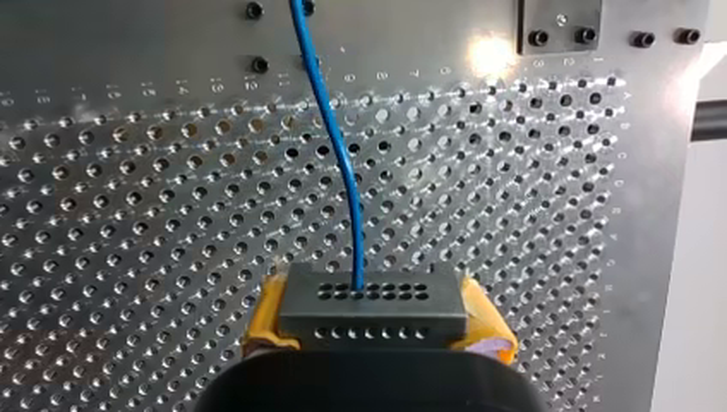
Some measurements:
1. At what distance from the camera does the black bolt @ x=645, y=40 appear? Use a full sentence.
From the viewpoint of this photo, the black bolt @ x=645, y=40 is 32.9 centimeters away.
